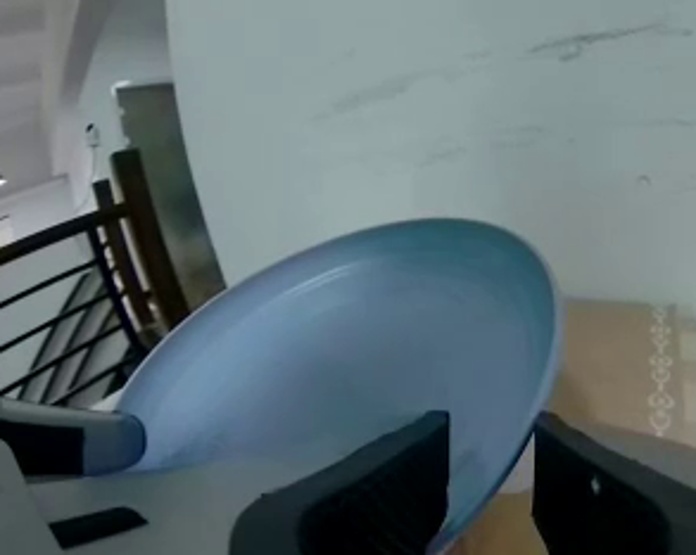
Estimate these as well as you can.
[request] Depth of the point at 198,281 from the viewer?
[reply] 4465 millimeters
[request] Quick one: depth of the point at 386,364?
[reply] 174 millimeters
[request] depth of the point at 618,145
[reply] 263 millimeters
[request] How far from the camera would you say the point at 179,160 is?
[reply] 4308 millimeters
[request] From the camera, how far is the point at 224,103?
[reply] 766 millimeters
[request] Estimate how far from the lens the point at 186,335 is.
[reply] 235 millimeters
[request] How far into the scene is the point at 516,186, counting from the camera?
[reply] 363 millimeters
[request] What is the Euclidean distance between the point at 186,335 and the point at 198,281?
[reply] 4551 millimeters
